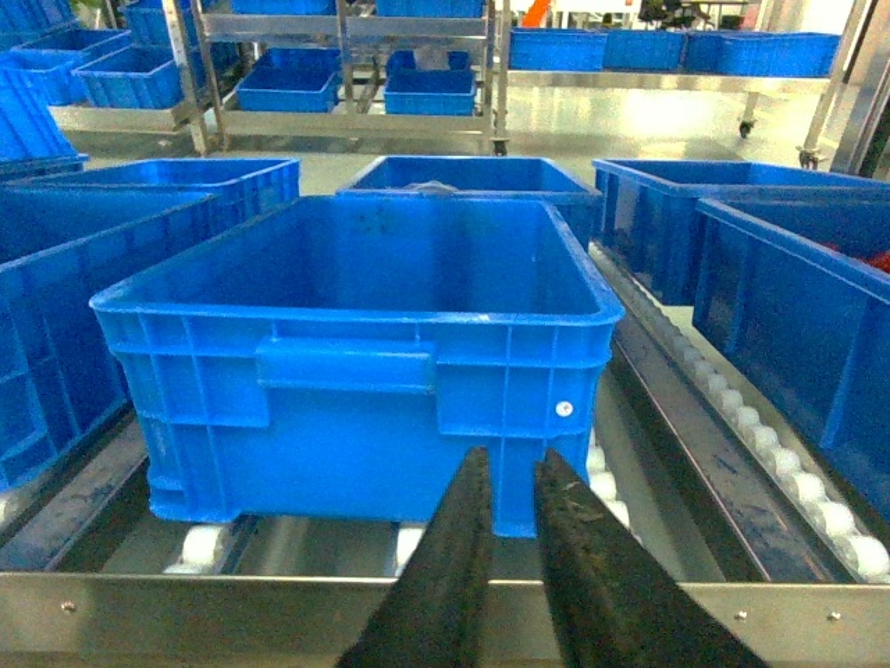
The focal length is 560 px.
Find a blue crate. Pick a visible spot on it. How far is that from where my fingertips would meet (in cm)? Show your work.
Where the fingertips would meet: at (503, 472), depth: about 10.1 cm
Blue crate: at (363, 336), depth: about 31.9 cm
Forward = object depth - fingertip depth = 31.9 - 10.1 = 21.8 cm
Right of the fingertips: about -6.0 cm
Down from the fingertips: about -2.8 cm
Total distance = sqrt(forward^2 + right^2 + down^2) = sqrt(21.8^2 + (-6.0)^2 + (-2.8)^2) = 22.8 cm
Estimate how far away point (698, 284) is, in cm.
72.7
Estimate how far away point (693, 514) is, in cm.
43.2
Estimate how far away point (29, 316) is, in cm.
42.1
